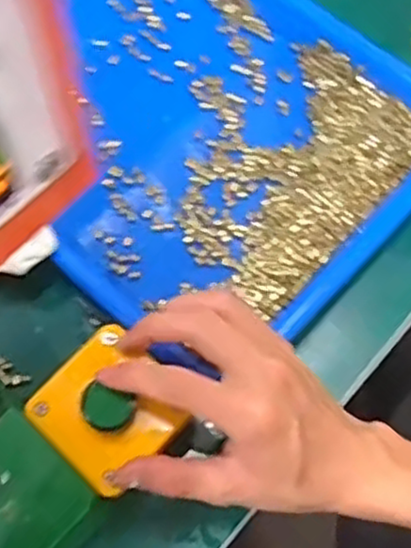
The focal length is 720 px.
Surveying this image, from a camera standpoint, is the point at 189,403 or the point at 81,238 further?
the point at 81,238

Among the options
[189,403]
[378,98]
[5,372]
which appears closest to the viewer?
[189,403]

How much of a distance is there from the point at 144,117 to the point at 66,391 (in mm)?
209

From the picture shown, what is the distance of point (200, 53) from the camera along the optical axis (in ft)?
1.700

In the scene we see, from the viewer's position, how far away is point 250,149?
0.488 metres

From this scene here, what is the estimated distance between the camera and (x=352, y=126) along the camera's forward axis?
1.613 feet

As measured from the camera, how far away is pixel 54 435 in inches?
14.87

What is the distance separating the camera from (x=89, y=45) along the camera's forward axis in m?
0.520

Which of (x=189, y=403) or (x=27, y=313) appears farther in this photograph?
(x=27, y=313)

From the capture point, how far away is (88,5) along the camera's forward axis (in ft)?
1.761

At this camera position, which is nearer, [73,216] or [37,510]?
[37,510]

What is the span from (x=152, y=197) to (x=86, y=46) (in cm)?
13.3

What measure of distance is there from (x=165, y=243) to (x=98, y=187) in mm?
63

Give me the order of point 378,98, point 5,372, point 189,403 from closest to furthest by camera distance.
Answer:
point 189,403, point 5,372, point 378,98

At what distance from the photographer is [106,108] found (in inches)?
19.73

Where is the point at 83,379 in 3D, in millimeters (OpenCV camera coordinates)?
(-67, 57, 391)

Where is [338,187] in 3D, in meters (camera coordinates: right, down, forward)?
(0.087, -0.057, 0.475)

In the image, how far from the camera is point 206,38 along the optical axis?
20.60 inches

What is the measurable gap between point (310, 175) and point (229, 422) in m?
0.197

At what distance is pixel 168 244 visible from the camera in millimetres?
467

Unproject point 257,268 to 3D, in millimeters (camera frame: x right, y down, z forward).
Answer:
(32, -4, 456)

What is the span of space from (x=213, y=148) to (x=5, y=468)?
247 millimetres

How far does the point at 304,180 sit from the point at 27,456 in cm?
24.5
